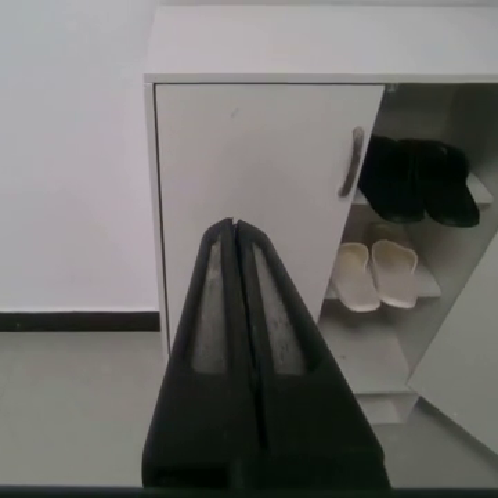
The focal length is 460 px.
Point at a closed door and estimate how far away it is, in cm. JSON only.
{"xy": [255, 194], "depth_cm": 52.5}
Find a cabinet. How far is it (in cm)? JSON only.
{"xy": [378, 42], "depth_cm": 50.2}
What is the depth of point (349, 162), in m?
0.51
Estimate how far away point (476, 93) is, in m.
0.67
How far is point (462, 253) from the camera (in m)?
0.70
